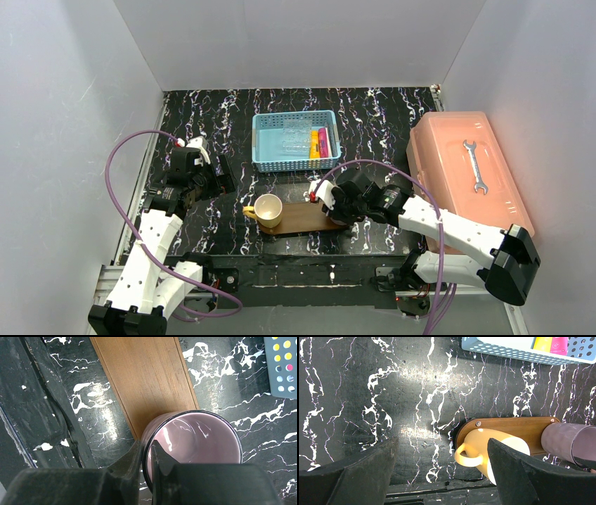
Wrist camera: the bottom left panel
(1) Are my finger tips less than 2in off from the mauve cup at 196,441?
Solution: No
